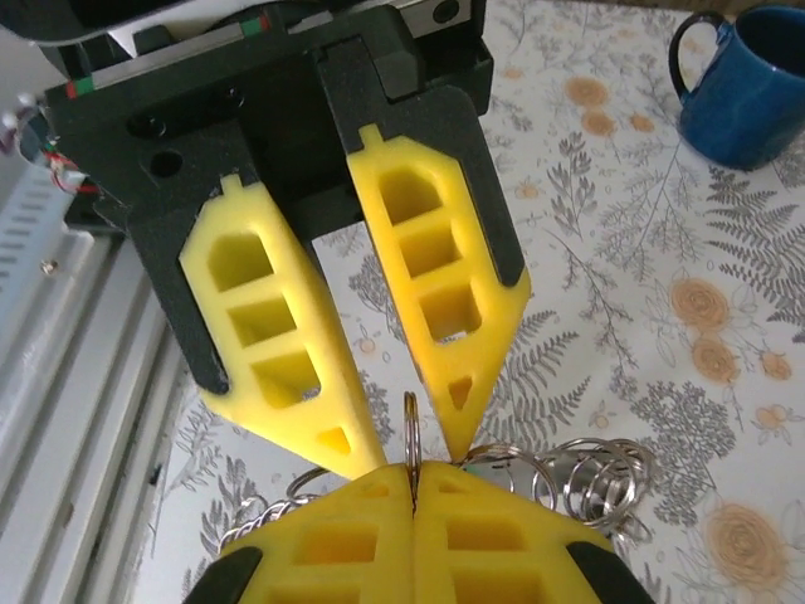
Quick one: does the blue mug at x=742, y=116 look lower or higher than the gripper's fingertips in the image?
higher
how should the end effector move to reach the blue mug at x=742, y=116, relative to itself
right by 0.246 metres, then up by 0.044 metres, then forward by 0.305 metres
